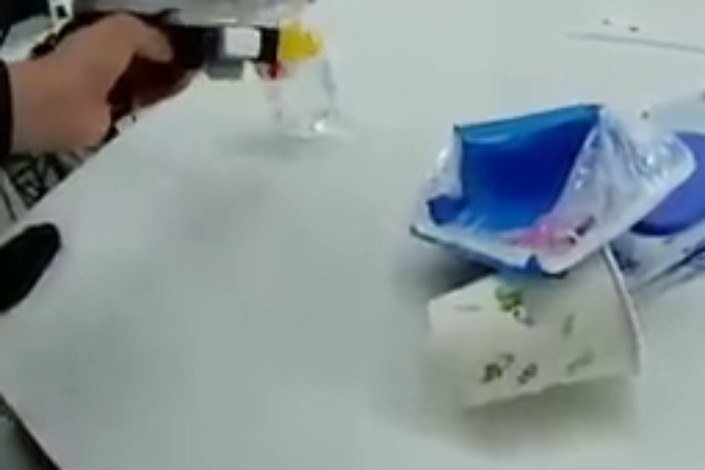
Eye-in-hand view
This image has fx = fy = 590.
How long is the paper cup in reality?

8.3 cm.

Distance of the blue plastic packets from the lens?

22.3 cm.

Length of the straight line joining the blue plastic packets at pixel (617, 181) and the paper cup at pixel (532, 330)?

6.9 cm.

